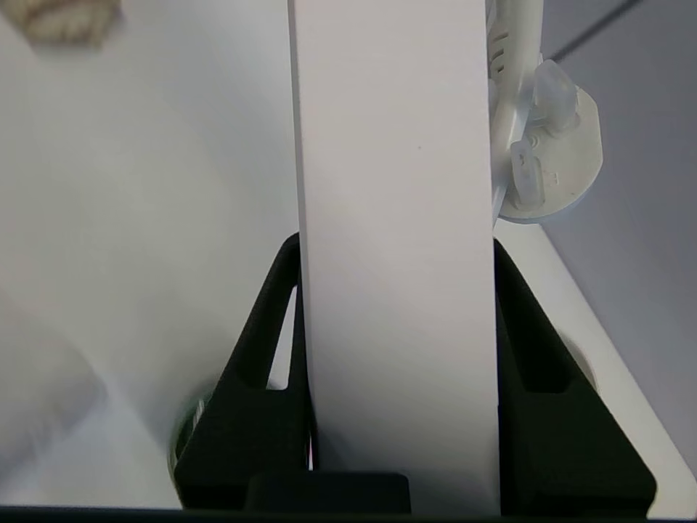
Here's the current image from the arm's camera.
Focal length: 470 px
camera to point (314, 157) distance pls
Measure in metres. approx. 0.080 m
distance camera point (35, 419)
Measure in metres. approx. 0.281 m
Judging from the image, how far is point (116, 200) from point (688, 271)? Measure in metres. approx. 0.401 m
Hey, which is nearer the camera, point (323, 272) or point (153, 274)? point (323, 272)
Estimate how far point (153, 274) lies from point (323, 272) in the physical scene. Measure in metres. approx. 0.267 m
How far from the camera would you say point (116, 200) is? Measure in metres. approx. 0.315 m
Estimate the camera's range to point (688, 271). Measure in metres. approx. 0.336 m
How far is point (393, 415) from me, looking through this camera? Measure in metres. approx. 0.081 m
